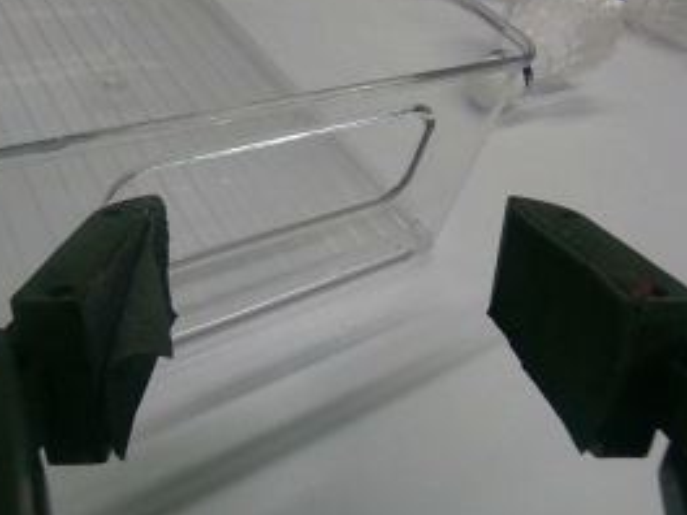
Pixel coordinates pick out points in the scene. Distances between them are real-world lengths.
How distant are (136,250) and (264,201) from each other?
0.400 feet

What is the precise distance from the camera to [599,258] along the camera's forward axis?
0.087 m

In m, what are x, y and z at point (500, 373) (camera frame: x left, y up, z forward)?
(-0.050, -0.037, 0.184)

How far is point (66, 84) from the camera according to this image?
0.748ft

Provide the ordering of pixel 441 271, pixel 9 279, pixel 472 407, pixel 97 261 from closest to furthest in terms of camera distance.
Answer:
pixel 97 261
pixel 9 279
pixel 472 407
pixel 441 271

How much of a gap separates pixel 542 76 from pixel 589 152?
46mm

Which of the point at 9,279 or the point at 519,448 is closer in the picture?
the point at 9,279

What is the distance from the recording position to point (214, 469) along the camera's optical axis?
14.2 cm

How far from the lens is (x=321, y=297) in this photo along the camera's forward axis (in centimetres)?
18.7

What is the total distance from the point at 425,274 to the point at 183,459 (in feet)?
0.346

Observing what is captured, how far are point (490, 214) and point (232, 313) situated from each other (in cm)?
11.9

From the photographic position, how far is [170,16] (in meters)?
0.284

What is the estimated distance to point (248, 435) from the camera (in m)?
0.150

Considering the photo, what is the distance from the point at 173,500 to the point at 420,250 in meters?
0.122

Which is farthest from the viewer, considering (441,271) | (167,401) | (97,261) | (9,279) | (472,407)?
(441,271)

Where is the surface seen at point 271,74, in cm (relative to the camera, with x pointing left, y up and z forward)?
(3.4, 8.7, 26.9)

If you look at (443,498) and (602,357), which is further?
(443,498)

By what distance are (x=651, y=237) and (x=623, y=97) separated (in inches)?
4.75

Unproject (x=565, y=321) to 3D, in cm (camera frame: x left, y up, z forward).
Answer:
(-3.5, -1.0, 9.0)

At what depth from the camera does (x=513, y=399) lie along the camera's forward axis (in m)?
0.179

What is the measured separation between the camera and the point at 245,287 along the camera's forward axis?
181 millimetres

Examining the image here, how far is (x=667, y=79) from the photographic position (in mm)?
366

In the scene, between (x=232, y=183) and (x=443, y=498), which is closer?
(x=443, y=498)
